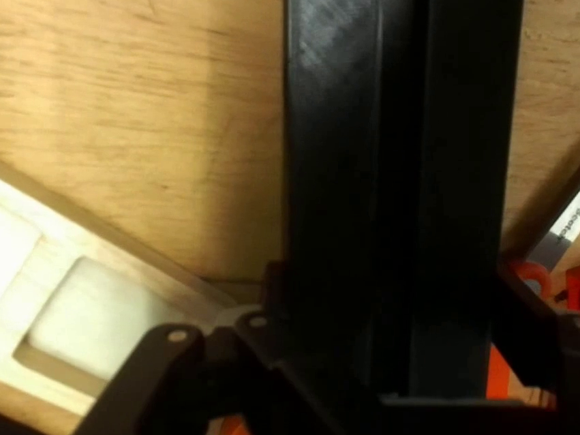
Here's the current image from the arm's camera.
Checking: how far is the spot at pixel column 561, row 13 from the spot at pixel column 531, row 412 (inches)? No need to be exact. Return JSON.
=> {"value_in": 5}
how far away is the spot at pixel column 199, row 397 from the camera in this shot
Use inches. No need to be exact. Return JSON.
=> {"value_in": 4}
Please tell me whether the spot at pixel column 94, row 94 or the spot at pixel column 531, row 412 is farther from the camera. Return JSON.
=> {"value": "spot at pixel column 94, row 94"}
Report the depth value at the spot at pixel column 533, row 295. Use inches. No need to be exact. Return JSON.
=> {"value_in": 5}
